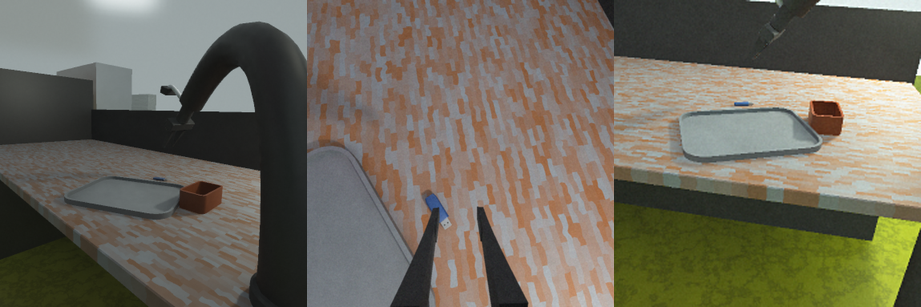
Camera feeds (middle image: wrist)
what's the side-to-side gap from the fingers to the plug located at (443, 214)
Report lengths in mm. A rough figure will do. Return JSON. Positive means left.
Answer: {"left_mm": 20}
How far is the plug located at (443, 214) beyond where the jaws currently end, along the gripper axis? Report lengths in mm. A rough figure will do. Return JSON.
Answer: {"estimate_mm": 88}
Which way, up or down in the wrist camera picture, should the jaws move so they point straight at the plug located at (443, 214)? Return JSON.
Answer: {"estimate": "down"}
